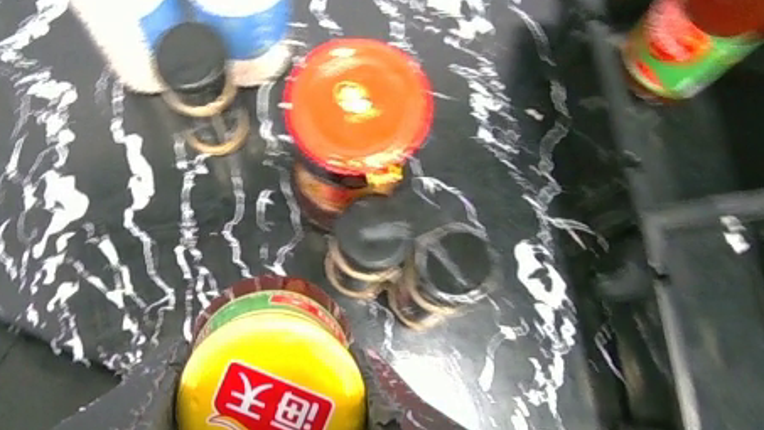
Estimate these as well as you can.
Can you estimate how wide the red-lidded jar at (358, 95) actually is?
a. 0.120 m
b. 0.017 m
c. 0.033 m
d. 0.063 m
d
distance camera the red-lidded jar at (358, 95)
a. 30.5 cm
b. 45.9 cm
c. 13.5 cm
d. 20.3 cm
a
